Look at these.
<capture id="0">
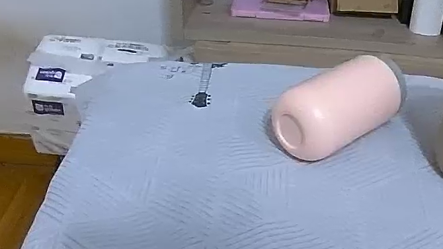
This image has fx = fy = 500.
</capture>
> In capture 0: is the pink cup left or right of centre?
right
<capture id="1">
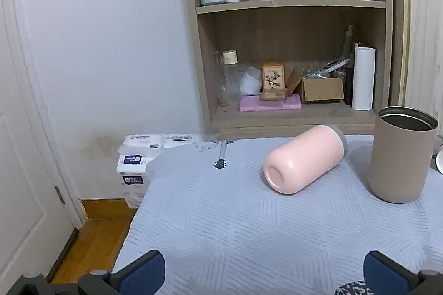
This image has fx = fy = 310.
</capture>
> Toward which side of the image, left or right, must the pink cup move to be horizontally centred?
left
